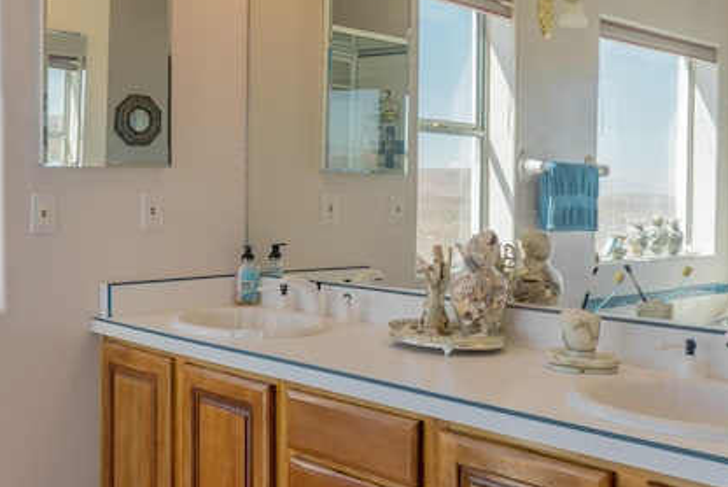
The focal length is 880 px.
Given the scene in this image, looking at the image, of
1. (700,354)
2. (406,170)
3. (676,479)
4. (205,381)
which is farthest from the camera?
(406,170)

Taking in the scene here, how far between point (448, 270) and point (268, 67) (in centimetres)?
101

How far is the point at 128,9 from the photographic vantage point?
8.19ft

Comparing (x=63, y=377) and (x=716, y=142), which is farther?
(x=63, y=377)

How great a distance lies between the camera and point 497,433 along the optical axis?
1.56m

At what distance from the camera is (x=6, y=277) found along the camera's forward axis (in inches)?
91.8

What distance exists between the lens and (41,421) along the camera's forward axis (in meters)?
2.43

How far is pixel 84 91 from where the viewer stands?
244 centimetres

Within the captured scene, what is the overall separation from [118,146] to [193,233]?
38 cm

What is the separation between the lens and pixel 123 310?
2.54 m

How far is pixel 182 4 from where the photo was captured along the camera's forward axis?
2.64 meters

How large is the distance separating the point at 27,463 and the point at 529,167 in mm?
1565

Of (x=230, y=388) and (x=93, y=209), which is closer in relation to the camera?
(x=230, y=388)

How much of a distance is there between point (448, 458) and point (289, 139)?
55.3 inches

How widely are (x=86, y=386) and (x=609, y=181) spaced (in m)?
1.54

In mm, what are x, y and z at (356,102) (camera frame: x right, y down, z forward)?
(-25, -431, 2688)

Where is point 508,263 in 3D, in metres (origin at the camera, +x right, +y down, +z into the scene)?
(0.36, 0.05, 2.22)

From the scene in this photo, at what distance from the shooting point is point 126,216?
8.42ft

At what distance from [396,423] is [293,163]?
1.24m

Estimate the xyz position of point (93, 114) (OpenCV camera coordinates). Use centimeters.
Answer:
(-76, -36, 245)

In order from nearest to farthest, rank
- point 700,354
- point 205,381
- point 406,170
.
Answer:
1. point 700,354
2. point 205,381
3. point 406,170

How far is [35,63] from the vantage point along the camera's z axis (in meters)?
2.35

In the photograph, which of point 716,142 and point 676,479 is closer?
point 676,479
